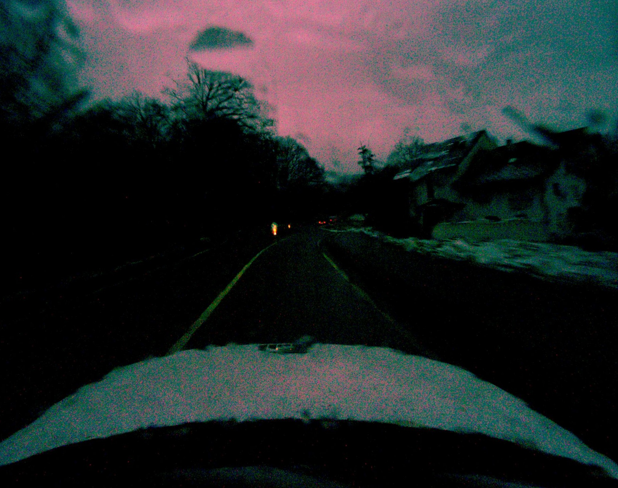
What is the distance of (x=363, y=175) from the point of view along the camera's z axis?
59.7m

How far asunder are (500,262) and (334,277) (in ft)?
16.3

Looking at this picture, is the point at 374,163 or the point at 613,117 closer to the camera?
the point at 613,117

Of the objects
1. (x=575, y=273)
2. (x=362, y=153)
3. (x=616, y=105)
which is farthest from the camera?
(x=362, y=153)

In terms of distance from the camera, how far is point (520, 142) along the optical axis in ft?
115

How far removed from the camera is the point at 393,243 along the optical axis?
17022 mm

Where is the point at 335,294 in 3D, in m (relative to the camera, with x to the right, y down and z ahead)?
(0.55, 0.98, 6.87)

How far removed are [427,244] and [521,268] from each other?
7.61 m

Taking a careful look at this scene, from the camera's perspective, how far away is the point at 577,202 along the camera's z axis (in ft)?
108

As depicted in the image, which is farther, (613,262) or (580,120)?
(613,262)

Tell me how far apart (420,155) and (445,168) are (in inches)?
271

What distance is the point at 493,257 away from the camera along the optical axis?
11092mm

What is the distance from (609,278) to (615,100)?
373 centimetres

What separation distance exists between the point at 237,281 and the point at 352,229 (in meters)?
38.3

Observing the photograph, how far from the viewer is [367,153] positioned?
58394 millimetres

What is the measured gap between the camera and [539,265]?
30.4 ft

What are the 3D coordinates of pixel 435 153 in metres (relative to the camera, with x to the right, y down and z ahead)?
(15.14, -10.76, 39.95)

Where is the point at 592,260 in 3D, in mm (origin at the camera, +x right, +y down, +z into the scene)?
(6920, 352, 8749)

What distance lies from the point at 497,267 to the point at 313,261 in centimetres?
555

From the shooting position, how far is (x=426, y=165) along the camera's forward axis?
38456 millimetres

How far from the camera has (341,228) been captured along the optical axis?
5126cm

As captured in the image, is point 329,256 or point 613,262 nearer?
point 613,262

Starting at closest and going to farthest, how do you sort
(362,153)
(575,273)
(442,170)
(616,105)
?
1. (616,105)
2. (575,273)
3. (442,170)
4. (362,153)
